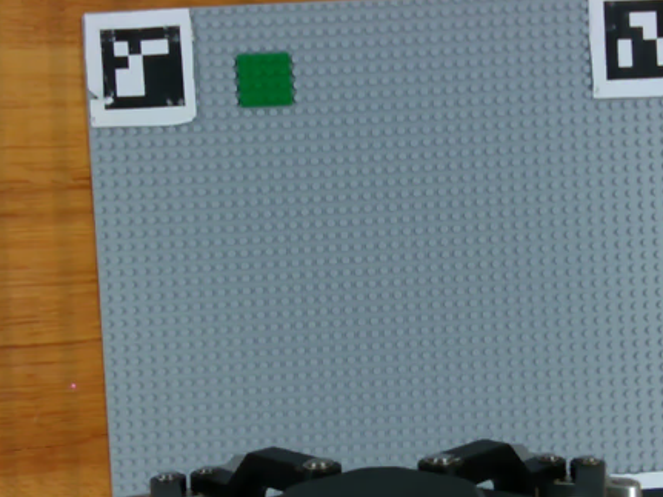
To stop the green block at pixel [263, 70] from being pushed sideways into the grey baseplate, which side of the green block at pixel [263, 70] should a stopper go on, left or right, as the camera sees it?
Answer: right
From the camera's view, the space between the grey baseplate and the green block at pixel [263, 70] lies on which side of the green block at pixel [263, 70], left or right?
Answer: right
